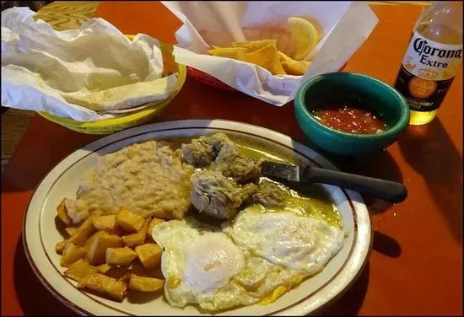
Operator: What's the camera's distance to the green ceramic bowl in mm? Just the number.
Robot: 802
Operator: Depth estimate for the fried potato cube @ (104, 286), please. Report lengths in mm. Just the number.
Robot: 644
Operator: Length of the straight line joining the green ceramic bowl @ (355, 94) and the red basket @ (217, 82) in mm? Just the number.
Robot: 156
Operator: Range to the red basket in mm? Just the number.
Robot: 842
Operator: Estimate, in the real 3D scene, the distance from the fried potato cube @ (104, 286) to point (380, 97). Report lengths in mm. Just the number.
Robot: 348
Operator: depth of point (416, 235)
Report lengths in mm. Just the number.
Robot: 724
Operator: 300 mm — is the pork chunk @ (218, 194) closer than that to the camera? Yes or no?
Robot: no
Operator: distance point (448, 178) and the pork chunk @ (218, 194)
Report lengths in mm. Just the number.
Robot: 252
